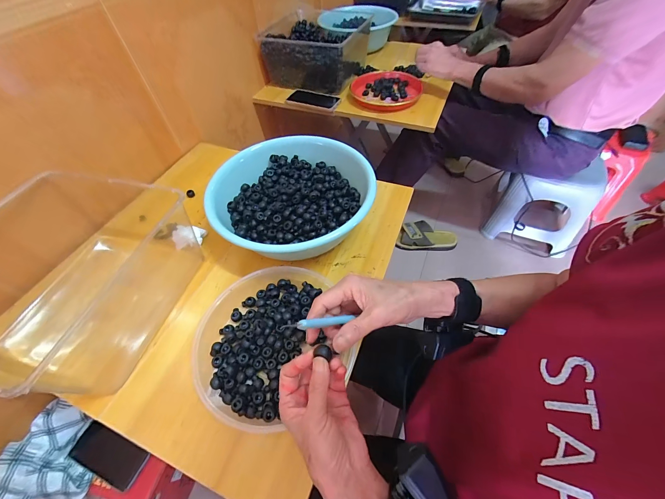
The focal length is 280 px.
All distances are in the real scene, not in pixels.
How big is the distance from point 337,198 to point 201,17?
57.4cm

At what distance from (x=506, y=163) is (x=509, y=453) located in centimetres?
91.0

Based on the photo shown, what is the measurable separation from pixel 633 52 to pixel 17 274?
1276 millimetres

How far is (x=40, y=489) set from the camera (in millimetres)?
540

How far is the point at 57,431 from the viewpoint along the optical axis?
57.7 centimetres

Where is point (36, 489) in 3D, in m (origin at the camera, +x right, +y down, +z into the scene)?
(-0.563, 0.457, 0.537)

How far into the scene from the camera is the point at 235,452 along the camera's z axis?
14.46 inches

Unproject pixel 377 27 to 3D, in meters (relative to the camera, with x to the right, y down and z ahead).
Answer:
(0.151, -0.746, 0.947)

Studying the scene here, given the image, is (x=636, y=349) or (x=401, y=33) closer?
(x=636, y=349)

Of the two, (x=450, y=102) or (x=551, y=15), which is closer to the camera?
(x=450, y=102)

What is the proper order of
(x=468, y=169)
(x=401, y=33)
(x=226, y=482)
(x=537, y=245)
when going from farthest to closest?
(x=468, y=169), (x=401, y=33), (x=537, y=245), (x=226, y=482)

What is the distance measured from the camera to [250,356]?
395 mm

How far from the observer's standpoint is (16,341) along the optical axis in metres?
0.443

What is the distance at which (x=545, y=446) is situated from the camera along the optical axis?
186mm

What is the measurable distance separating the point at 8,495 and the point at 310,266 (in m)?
0.708

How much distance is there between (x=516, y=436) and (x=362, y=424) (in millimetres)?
672

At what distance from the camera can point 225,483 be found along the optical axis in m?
0.341

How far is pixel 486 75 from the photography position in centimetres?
71.3

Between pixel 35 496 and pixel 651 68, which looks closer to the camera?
pixel 35 496

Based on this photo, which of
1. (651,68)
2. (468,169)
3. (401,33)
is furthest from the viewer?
(468,169)

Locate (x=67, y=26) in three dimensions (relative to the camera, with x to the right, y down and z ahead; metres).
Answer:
(-0.426, -0.359, 0.453)

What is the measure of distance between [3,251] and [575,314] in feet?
2.608

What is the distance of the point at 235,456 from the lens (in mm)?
364
